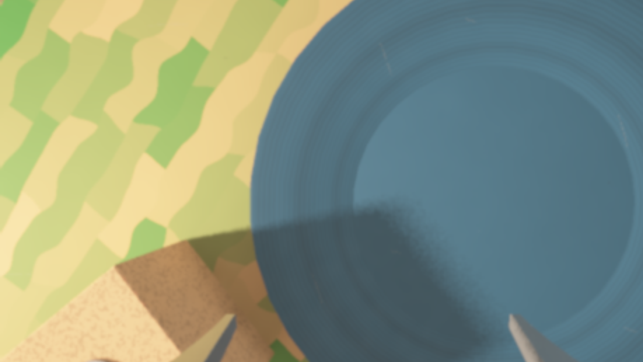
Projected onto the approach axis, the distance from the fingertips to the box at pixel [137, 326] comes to 0.048 m.
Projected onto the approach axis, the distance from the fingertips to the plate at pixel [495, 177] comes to 0.112 m.
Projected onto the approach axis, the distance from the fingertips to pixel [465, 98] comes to 0.121 m.
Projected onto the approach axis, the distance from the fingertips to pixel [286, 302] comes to 0.094 m.
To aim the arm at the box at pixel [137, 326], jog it 0.107 m left and 0.033 m down.
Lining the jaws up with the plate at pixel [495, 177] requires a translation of 0.069 m right and 0.024 m up.
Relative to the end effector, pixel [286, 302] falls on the left.
